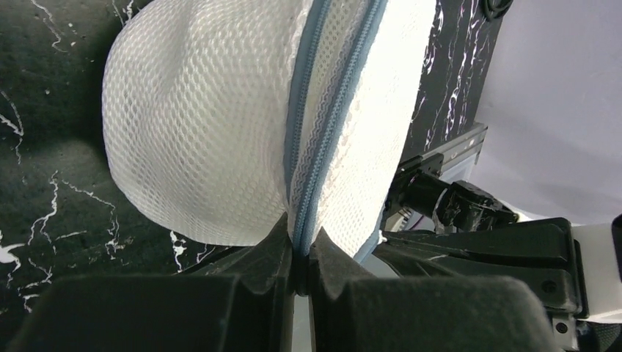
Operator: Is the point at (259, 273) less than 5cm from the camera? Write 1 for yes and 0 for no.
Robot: 0
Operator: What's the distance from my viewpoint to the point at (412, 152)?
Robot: 49.5cm
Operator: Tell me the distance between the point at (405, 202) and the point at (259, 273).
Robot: 47.0cm
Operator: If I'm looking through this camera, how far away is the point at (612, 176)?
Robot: 53.5cm
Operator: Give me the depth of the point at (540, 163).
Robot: 61.4cm
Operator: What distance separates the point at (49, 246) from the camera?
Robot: 19.8cm
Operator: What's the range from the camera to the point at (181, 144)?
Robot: 14.4cm
